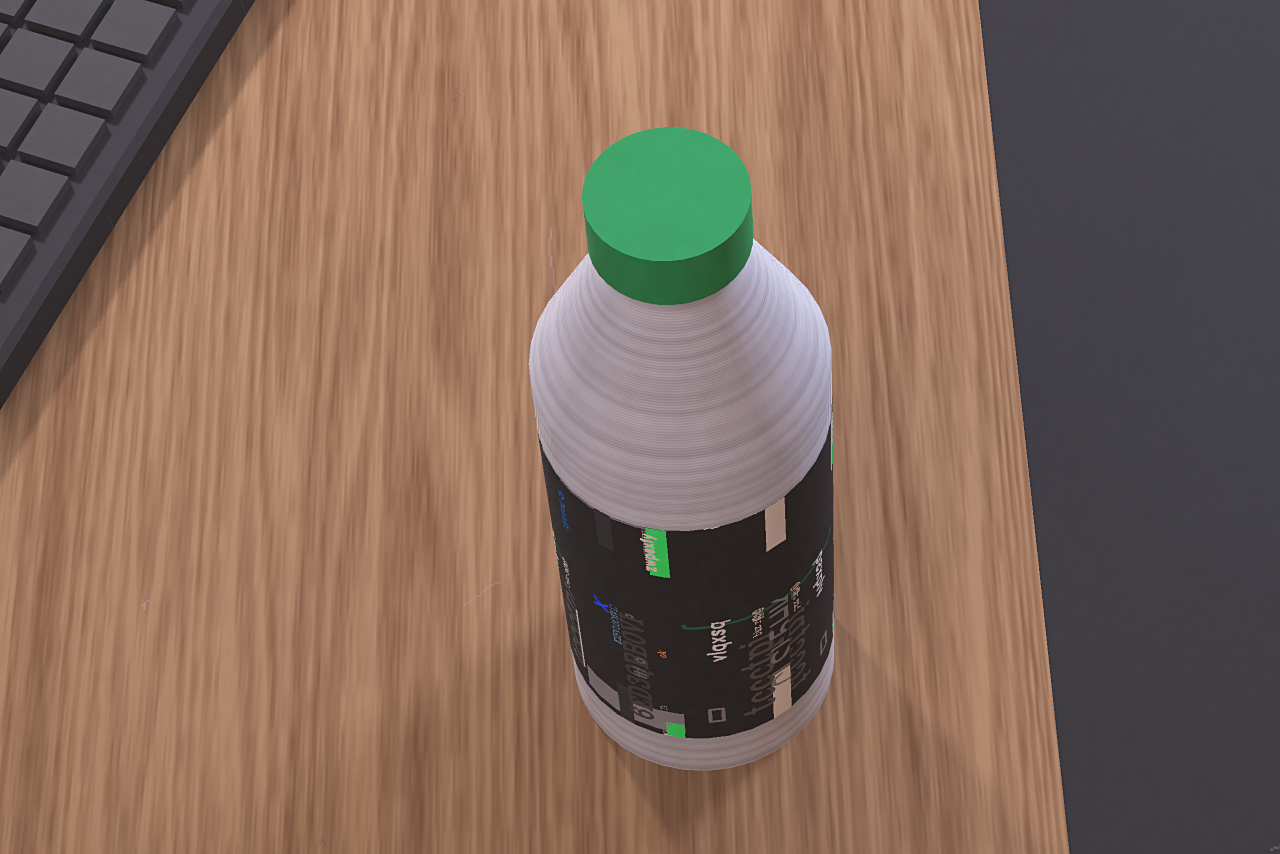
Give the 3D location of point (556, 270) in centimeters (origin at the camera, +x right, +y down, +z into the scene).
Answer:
(-2.0, -3.8, 73.8)

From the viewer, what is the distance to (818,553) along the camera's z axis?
24.22 inches

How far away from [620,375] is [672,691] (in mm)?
100

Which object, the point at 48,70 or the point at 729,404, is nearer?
the point at 729,404

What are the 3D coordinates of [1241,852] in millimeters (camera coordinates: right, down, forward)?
(127, 90, 644)

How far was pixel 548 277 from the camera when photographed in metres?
0.737

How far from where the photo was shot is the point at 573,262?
739 mm

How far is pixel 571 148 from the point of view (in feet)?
2.491

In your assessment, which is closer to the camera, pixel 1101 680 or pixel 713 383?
pixel 713 383

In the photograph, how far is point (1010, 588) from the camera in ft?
2.238

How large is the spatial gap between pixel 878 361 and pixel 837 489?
0.037 meters

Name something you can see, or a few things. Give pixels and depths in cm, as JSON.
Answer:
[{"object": "bottle", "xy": [688, 461], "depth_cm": 56.3}]

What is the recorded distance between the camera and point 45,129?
750 mm

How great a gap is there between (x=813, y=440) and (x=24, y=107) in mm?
267

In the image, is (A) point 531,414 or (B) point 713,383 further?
(A) point 531,414

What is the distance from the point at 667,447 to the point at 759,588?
0.176 feet

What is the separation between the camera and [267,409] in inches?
28.37

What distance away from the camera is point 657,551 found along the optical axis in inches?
23.09
